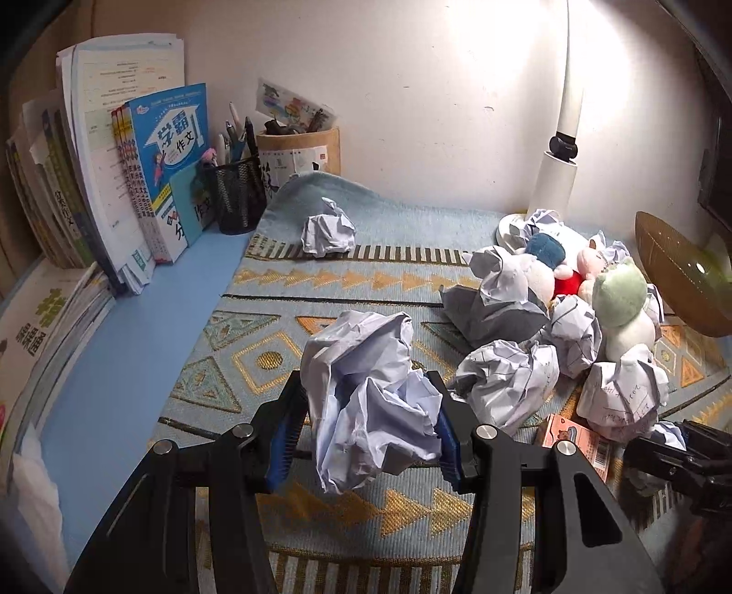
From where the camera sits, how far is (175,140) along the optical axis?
0.229 meters

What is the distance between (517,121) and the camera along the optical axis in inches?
9.95

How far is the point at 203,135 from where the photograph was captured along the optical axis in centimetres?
27.7

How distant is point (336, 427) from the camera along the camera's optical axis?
0.079 metres

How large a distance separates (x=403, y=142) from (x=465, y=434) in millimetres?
324

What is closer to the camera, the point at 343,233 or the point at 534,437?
the point at 534,437

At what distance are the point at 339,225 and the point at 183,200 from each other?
0.204m

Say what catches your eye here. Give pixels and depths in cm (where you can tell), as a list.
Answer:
- wall (481, 63)
- books (114, 182)
- white lamp (560, 151): 21.2 cm

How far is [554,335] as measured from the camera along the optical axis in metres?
0.149

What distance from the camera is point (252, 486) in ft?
0.197

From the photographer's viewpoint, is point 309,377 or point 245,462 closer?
point 245,462

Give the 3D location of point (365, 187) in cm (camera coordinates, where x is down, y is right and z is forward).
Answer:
(-15.2, 0.5, 34.0)

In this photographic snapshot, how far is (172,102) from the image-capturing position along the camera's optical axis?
198 millimetres

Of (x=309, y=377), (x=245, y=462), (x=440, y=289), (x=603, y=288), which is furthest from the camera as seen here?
(x=440, y=289)

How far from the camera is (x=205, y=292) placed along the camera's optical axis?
0.240m

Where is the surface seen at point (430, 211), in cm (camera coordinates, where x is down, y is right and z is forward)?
(-12.0, 8.7, 33.8)

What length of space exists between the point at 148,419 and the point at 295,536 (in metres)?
0.129

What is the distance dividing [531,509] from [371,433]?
120mm
